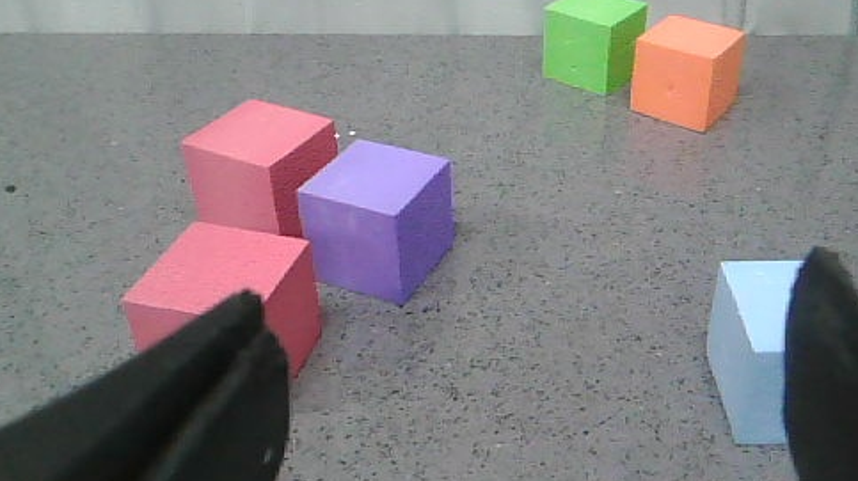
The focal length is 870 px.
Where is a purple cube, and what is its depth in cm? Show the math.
Pixel: (379, 219)
Edge pixels: (357, 292), (394, 146)
Apparent span = √((394 − 357)² + (292 − 146)²) = 151 px
Physical span ≈ 8.3 cm
Distance from the camera = focal length × physical span ÷ apparent span = 870 × 8.3 ÷ 151 = 47.8 cm
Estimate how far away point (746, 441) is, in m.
0.396
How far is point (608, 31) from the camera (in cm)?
65.4
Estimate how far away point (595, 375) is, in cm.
43.0
